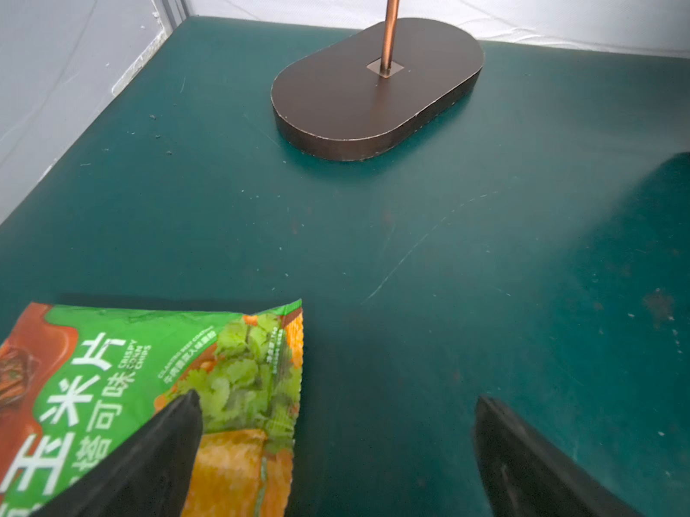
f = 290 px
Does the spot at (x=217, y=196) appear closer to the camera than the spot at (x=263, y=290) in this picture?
No.
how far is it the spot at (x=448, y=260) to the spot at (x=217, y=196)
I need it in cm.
15.9 centimeters.
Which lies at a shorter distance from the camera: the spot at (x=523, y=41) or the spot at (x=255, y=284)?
The spot at (x=255, y=284).
